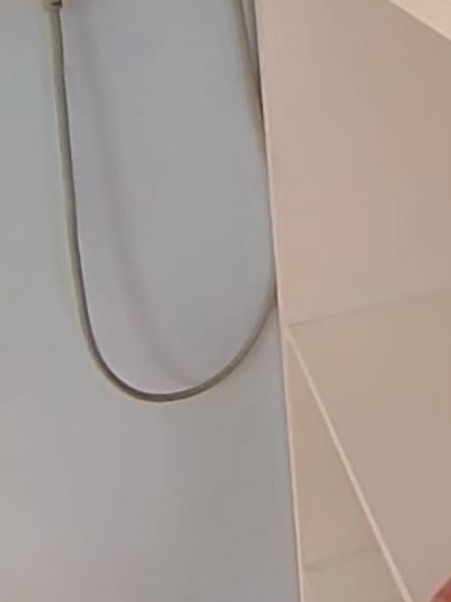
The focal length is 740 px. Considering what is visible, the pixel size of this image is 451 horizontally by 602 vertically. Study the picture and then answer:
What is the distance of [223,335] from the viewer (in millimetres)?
800

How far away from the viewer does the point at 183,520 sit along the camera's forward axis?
0.865 m

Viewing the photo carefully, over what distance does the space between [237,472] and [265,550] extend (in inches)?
4.13

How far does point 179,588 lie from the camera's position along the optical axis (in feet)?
2.859

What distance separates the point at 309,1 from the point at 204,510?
57.6cm

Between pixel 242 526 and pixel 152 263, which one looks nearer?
pixel 152 263

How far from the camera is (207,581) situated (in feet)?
2.899

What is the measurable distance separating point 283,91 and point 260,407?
406 millimetres

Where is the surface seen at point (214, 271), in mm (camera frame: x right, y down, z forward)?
(-11, -32, 762)

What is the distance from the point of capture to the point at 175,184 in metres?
0.684

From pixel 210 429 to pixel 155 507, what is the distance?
10.4 centimetres

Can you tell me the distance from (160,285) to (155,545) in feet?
1.038

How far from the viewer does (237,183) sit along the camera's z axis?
73.1 cm

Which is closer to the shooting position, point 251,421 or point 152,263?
point 152,263

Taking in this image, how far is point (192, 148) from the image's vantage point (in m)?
0.679

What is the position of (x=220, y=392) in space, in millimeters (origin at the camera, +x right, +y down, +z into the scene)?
(-6, 101, 853)

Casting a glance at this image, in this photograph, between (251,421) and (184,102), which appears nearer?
(184,102)

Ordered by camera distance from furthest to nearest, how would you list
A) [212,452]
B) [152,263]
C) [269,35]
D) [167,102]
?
[212,452] → [152,263] → [167,102] → [269,35]

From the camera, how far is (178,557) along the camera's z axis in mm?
870

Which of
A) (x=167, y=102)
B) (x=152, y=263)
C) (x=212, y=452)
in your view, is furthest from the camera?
(x=212, y=452)

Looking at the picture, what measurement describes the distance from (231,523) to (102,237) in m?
0.411

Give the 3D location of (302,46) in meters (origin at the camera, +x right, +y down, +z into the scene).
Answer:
(0.061, -0.202, 0.571)

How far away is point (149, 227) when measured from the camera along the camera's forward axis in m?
0.684
